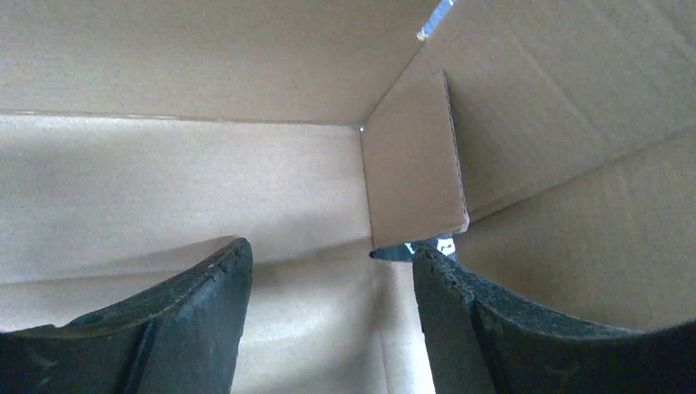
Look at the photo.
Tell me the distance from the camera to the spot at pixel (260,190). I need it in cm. 16.2 cm
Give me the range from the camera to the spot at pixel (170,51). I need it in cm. 12.1 cm
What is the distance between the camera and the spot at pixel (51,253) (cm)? 12.9 cm
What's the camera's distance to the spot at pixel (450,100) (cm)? 12.9 cm
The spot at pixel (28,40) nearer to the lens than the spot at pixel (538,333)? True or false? false
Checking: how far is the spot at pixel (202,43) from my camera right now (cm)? 12.0 cm
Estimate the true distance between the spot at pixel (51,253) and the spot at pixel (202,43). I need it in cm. 8.8 cm
